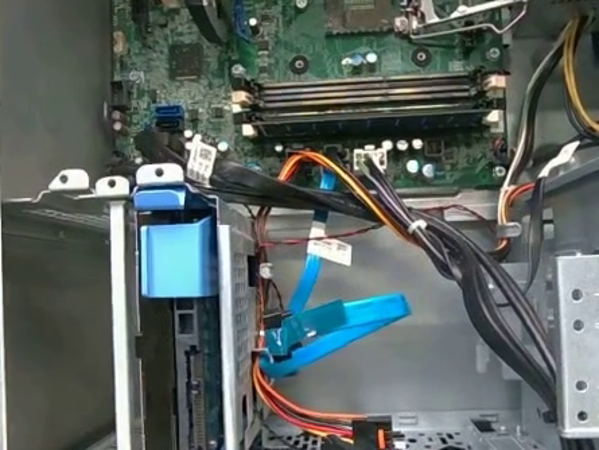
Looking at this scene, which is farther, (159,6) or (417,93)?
(159,6)

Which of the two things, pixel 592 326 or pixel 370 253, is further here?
pixel 370 253

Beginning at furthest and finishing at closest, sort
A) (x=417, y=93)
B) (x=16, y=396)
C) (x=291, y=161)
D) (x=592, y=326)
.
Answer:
(x=417, y=93) > (x=291, y=161) > (x=16, y=396) > (x=592, y=326)

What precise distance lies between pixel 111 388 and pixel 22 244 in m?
0.12

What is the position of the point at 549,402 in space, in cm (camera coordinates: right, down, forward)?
(9.7, 6.9, 20.1)

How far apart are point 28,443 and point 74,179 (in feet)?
0.38

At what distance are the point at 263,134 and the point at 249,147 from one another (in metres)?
0.02

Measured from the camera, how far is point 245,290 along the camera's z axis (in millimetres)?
242

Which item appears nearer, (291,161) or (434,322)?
(291,161)

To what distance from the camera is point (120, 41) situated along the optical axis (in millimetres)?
345

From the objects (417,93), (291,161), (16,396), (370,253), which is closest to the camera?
(16,396)

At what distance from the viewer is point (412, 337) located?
33.6cm

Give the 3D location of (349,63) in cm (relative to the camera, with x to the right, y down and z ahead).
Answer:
(3.1, -9.8, 33.7)

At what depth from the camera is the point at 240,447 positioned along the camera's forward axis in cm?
20.5

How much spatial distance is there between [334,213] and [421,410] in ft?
0.47

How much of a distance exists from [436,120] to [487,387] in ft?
0.55

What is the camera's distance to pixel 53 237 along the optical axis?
0.27 m

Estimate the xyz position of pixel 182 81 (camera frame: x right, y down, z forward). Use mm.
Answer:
(-74, -90, 344)

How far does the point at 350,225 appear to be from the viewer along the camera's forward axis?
0.945ft

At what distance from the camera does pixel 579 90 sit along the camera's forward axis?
33.5 cm

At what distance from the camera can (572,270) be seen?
0.17m

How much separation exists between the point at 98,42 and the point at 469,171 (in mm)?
237

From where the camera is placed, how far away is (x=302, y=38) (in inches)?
13.44
